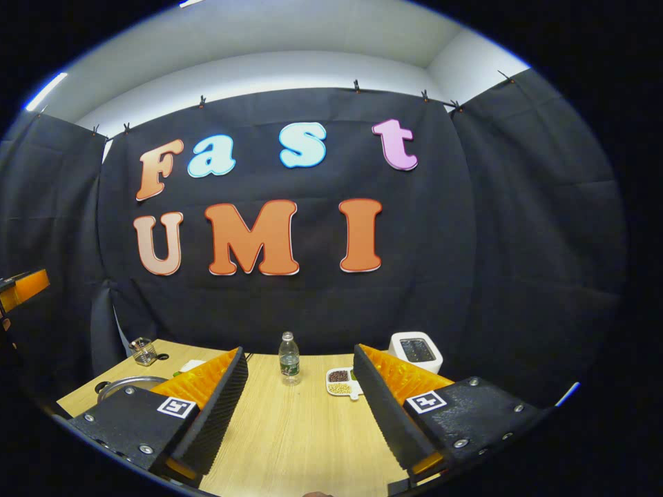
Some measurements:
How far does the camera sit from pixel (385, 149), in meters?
0.844 meters.
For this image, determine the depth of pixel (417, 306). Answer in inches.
35.3 inches.
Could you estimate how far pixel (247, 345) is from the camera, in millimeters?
829 millimeters.
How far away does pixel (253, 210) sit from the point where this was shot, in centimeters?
79.9 centimeters.
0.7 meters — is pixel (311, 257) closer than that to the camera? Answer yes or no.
No.
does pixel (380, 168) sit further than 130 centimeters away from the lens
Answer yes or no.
No.
